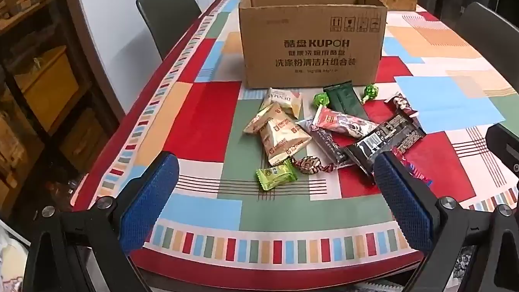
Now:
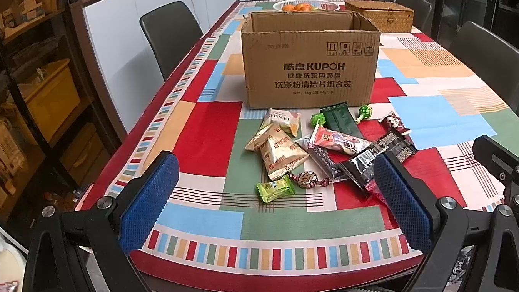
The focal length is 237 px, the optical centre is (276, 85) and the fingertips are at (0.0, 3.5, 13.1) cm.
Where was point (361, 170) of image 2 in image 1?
[368, 155]
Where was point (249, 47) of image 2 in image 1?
[247, 22]
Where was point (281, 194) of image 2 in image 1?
[282, 180]
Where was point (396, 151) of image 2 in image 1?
[404, 134]
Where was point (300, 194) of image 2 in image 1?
[303, 181]
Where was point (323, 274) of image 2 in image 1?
[326, 268]
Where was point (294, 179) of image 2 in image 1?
[296, 164]
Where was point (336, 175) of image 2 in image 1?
[340, 160]
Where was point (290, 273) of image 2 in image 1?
[292, 267]
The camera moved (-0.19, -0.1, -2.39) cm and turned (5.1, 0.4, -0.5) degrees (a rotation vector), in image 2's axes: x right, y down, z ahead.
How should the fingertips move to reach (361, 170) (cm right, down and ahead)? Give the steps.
Same point in image 1: (368, 155)
Lens distortion: too large to triangulate
Depth ≈ 28.7 cm
Right of the camera ≈ 11.4 cm
Down from the camera ≈ 11.3 cm
From the fingertips = (right, down, depth) − fingertips = (11.4, 11.3, 28.7) − (0.0, 3.5, 13.1) = (11.4, 7.8, 15.6) cm
Would closing now pinch that exact spot? no
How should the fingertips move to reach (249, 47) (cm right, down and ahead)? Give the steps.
Same point in image 1: (247, 22)
Lens distortion: small
With the camera's turn undone = (247, 22) rotated by (-5.1, -0.4, 0.5) degrees = (246, 44)
Disparity in x = 246 − 249 = -3 px, too small to triangulate
Depth ≈ 37.8 cm
Right of the camera ≈ -4.3 cm
Down from the camera ≈ -6.3 cm
From the fingertips = (right, down, depth) − fingertips = (-4.3, -6.3, 37.8) − (0.0, 3.5, 13.1) = (-4.3, -9.8, 24.7) cm
Would closing now pinch that exact spot? no
